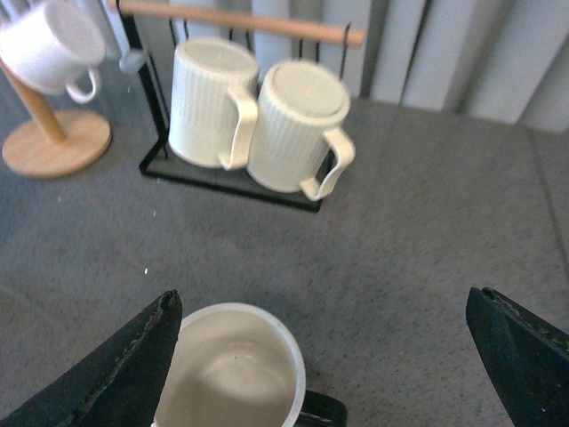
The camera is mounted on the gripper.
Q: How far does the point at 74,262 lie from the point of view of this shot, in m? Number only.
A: 0.358
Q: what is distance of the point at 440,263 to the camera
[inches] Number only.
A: 14.3
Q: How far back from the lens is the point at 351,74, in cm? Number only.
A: 53.7
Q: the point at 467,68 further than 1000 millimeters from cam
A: no
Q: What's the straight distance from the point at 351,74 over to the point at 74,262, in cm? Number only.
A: 45.0
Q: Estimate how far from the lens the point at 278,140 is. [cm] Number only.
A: 30.1
